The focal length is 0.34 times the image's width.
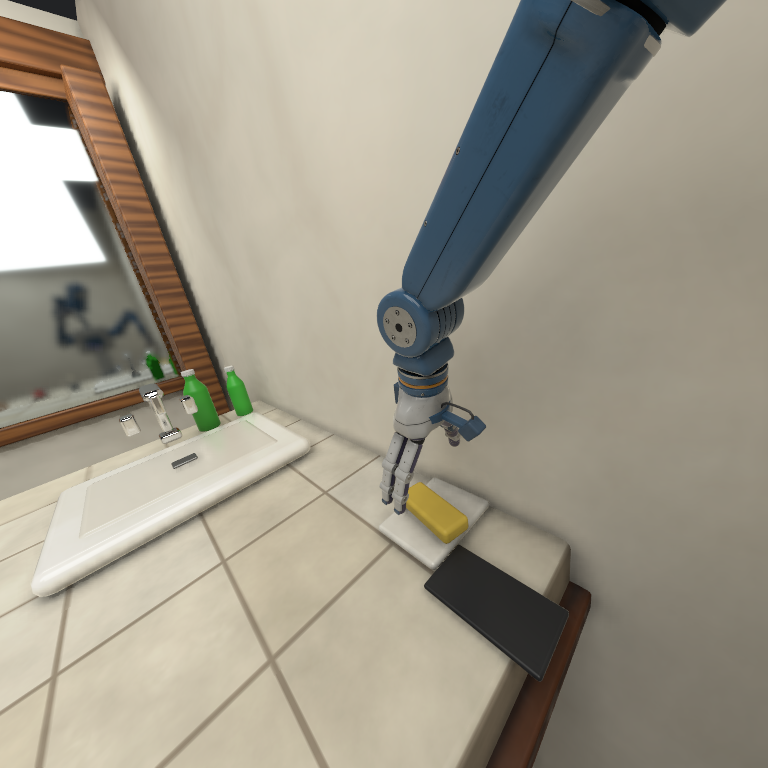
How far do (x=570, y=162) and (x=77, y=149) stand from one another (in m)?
2.227

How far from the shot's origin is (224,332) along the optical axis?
1425 millimetres

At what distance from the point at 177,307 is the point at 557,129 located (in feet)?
6.031

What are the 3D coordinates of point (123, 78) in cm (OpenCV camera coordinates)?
(-106.1, -124.5, 119.7)

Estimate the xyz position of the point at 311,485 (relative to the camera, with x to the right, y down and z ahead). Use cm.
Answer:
(-17.3, 24.2, 70.0)

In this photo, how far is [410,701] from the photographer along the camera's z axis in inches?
12.33

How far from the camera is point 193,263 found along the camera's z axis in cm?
139.7

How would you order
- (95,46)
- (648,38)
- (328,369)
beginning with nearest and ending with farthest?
(648,38), (328,369), (95,46)

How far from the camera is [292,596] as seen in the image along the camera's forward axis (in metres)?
0.447

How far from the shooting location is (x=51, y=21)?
1338 millimetres

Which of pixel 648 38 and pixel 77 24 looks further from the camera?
pixel 77 24

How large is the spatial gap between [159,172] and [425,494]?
1719mm

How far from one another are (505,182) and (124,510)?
0.887m

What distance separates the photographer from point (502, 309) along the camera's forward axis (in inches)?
15.71

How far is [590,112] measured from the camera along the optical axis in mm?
151

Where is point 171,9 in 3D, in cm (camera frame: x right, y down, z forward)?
(-53.9, -95.0, 74.5)

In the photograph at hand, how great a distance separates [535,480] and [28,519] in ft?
4.066

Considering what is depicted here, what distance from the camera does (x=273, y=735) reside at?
0.307 m

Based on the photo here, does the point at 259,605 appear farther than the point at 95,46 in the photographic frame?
No

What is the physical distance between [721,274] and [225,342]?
5.377ft

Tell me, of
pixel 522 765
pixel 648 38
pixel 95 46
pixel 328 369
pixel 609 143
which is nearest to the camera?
pixel 648 38

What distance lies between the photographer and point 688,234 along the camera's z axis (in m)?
0.257

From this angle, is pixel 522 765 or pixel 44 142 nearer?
pixel 522 765
